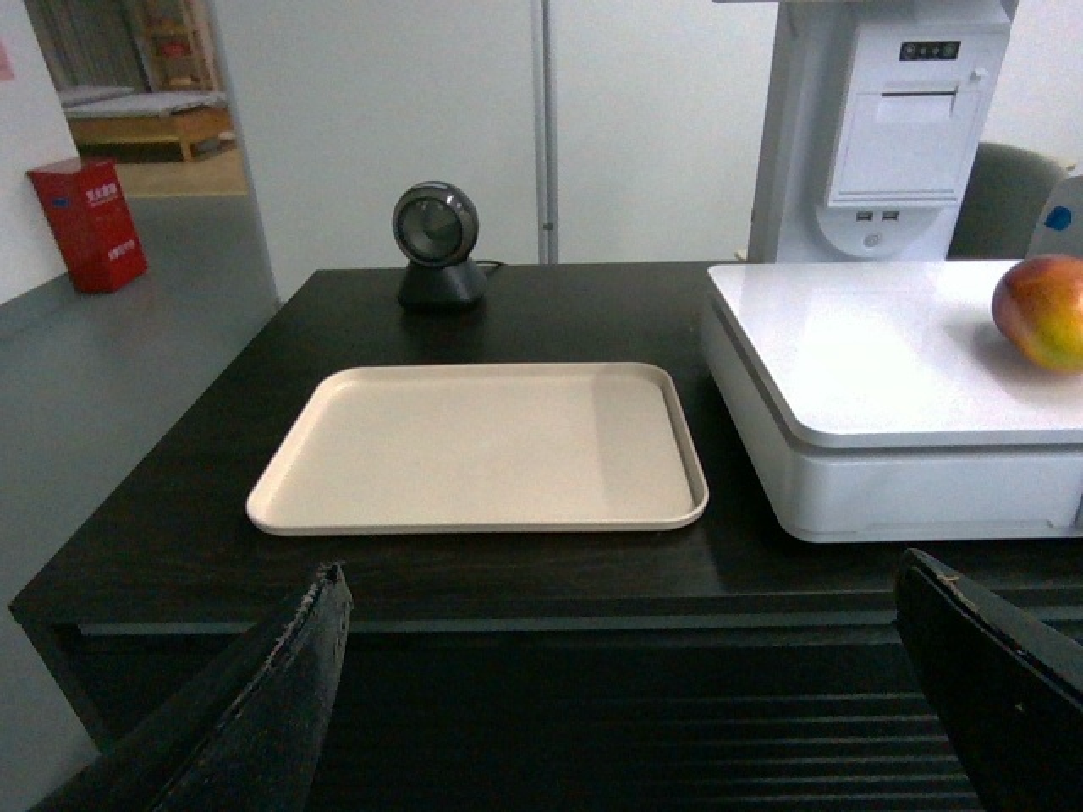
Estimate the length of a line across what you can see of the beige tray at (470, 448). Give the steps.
Physical size ≈ 30.4 cm
Edges: (277, 452), (693, 445)
Apparent size = √((693 - 277)² + (452 - 445)²) = 416 px
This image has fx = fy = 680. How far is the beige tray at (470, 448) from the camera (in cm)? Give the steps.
Depth = focal length · physical size / apparent size = 680 · 30.4 / 416 = 49.7 cm
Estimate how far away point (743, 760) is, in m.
0.429
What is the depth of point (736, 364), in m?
0.488
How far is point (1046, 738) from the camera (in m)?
0.073
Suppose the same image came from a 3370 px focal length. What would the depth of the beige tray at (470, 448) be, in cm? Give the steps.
Depth = focal length · physical size / apparent size = 3370 · 30.4 / 416 = 246.3 cm
